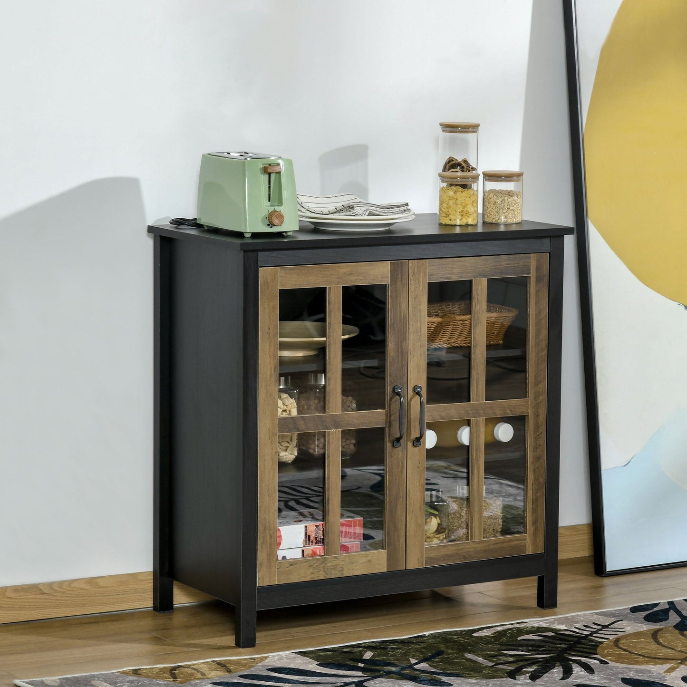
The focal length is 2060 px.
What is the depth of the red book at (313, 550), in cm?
543.9
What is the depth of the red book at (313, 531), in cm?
541.0
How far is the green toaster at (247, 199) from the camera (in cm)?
520.9
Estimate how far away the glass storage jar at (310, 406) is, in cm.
536.6
